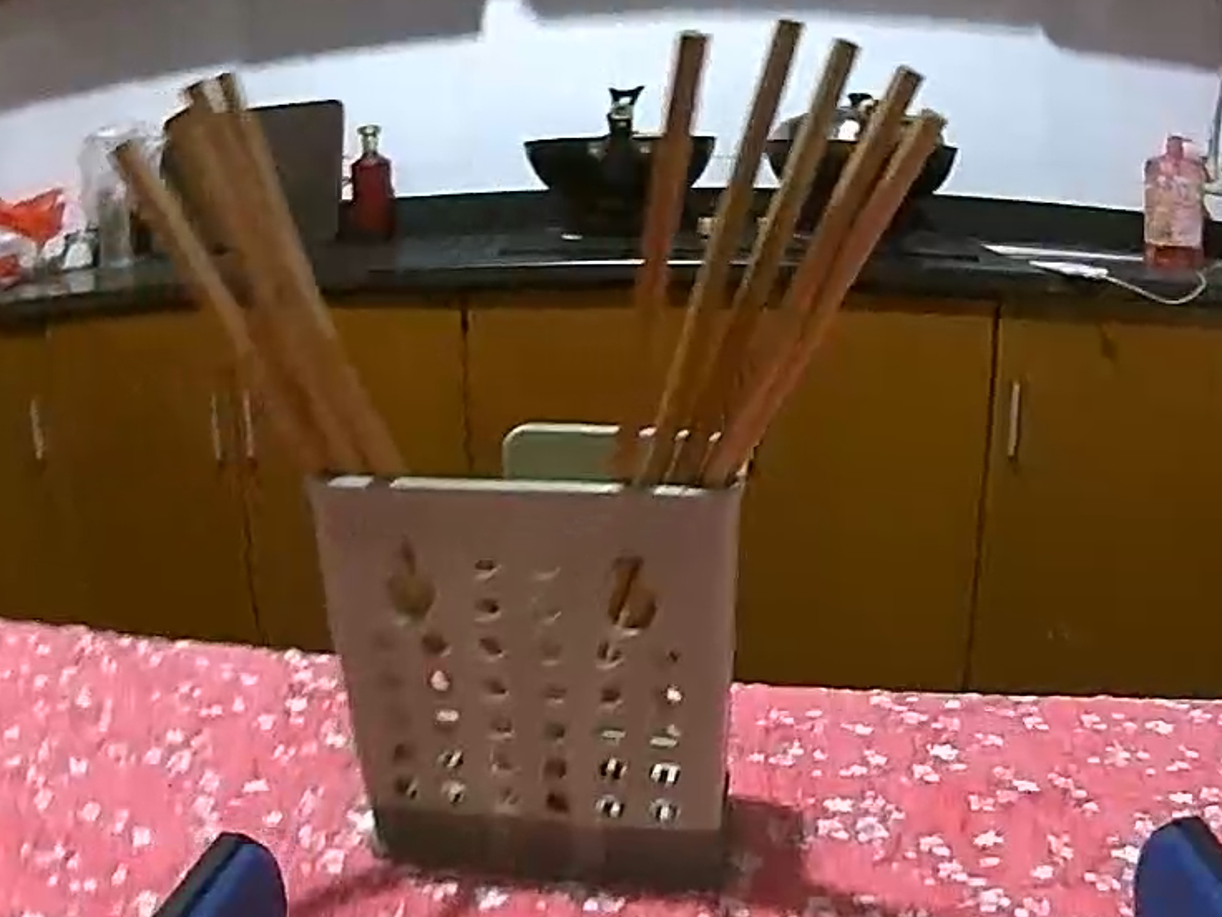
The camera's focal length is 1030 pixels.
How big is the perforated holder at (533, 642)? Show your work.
True size: about 15.5 cm
Edges: (510, 875), (527, 430)
Size in the image = sqrt((527 - 510)^2 + (875 - 430)^2) = 445 px
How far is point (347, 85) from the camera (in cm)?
181.1
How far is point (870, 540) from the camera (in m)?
1.493
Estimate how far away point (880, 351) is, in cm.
140.4
